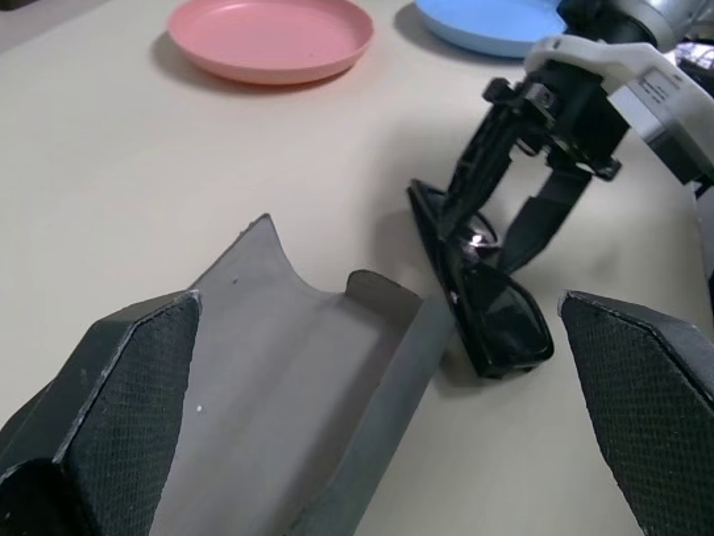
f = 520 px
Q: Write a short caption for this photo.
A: Robot gripper handling black sunglasses
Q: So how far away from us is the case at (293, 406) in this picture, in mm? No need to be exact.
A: 225mm
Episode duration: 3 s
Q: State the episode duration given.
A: 3 s
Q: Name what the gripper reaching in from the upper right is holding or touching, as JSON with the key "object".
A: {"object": "black sunglasses"}
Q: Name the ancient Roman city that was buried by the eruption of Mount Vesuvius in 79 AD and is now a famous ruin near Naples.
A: The city was Pompeii.
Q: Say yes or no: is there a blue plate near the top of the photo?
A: Yes, a blue plate is partly visible near the top.
